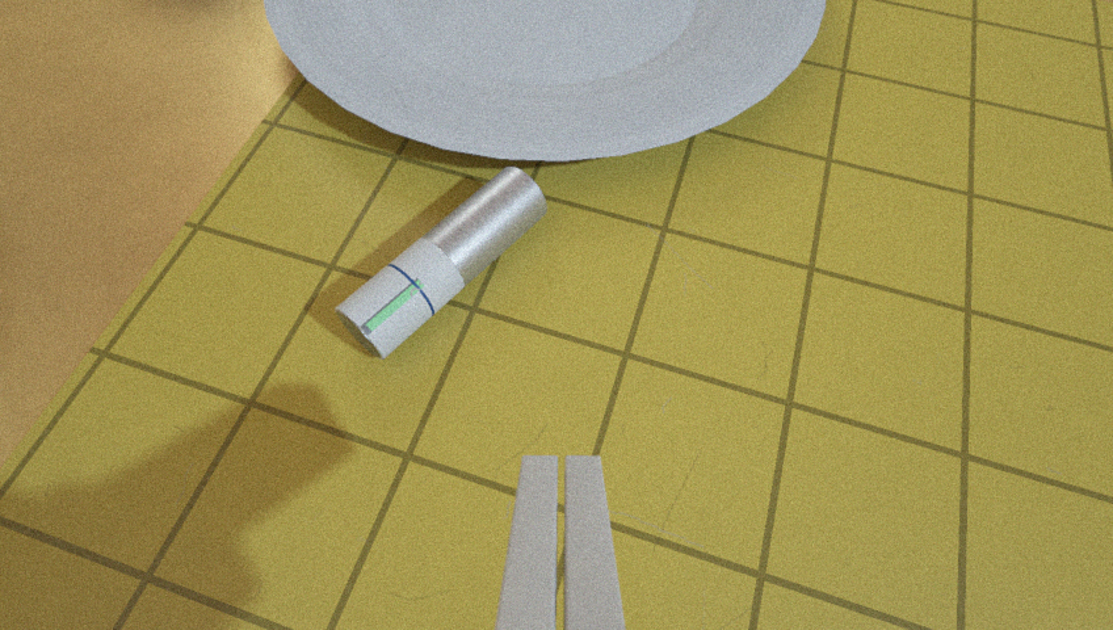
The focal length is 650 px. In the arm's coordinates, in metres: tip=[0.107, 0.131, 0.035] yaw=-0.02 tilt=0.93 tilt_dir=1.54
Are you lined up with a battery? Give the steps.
Battery: pixel (441, 263)
Going straight down, the gripper lands at: (555, 564)
Error right in the image ≈ -0.031 m
Error up in the image ≈ 0.072 m
Image right, in the arm's axes = (cos(yaw), sin(yaw)) = (cos(-0.02), sin(-0.02)) = (1.000, -0.020)
Image up, in the arm's axes = (-sin(yaw), cos(yaw)) = (0.020, 1.000)
Move = error right * image right + error up * image up = -0.031 * (1.000, -0.020) + 0.072 * (0.020, 1.000) = (-0.030, 0.073) m
Goal = tip + move = (0.107, 0.131) + (-0.030, 0.073) = (0.077, 0.204) m
Distance to move = sqrt((-0.030)^2 + 0.073^2) = 0.079 m
Lined up (within 0.02 m)? 0.079 >= 0.02, so no
